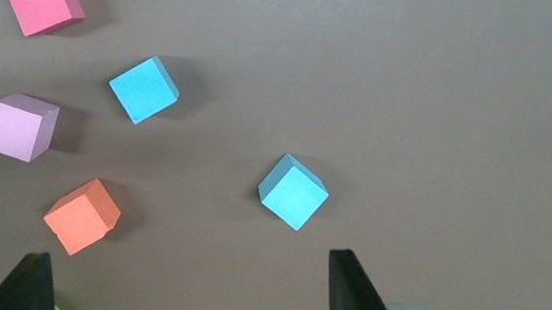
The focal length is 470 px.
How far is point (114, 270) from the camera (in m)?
0.649
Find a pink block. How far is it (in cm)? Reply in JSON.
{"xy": [45, 4], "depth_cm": 54.1}
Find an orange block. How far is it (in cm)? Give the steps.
Location: (80, 218)
Endpoints: (56, 235), (111, 199)
Span in the image = sqrt((111 - 56)^2 + (235 - 199)^2) = 66 px
Real span: about 7.8 cm
Distance = focal length * real span / span in the image = 470 * 7.8 / 66 = 55.5 cm
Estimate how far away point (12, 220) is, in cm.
63.7
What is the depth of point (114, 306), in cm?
65.7
